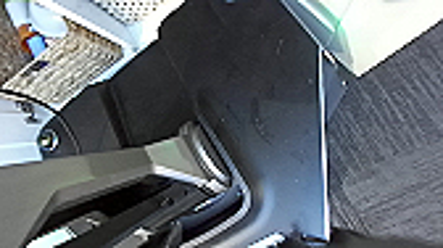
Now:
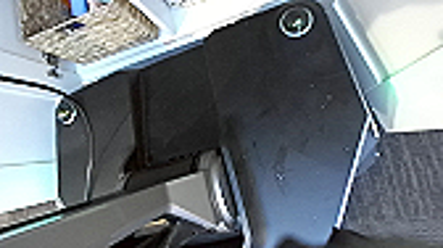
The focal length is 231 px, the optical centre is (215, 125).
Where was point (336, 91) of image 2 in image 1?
[285, 33]
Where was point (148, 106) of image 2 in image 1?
[125, 110]
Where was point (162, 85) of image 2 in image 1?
[132, 87]
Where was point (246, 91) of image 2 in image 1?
[207, 62]
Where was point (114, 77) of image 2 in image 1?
[84, 93]
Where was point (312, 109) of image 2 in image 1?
[269, 57]
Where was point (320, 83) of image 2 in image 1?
[269, 32]
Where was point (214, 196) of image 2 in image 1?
[200, 156]
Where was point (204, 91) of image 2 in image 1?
[171, 77]
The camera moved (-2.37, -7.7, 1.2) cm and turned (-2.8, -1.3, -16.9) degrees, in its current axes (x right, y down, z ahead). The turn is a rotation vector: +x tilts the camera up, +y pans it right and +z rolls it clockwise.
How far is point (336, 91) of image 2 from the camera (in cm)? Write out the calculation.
Same point in image 1: (285, 33)
Lens distortion: small
Without the rotation = (285, 33) rotated by (2.8, 1.3, 16.9) degrees = (318, 45)
Parallax in y = 45 - 91 = -46 px
Pixels from centre = 45 - 125 = -80 px
Depth = (focal length · move down - pixels from centre · move ahead) / parallax = (231 · (-7.7) - (-80) · 1.2) / (-46) = (-1778.7 - (-96)) / (-46) = -1682.7 / (-46) = 36.6 cm
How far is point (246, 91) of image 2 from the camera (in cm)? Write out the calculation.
Same point in image 1: (207, 62)
Lens distortion: small
Without the rotation = (207, 62) rotated by (2.8, 1.3, 16.9) degrees = (233, 51)
Parallax in y = 51 - 91 = -40 px
Pixels from centre = 51 - 125 = -74 px
Depth = (focal length · move down - pixels from centre · move ahead) / parallax = (231 · (-7.7) - (-74) · 1.2) / (-40) = (-1778.7 - (-88.8)) / (-40) = -1689.9 / (-40) = 42.2 cm
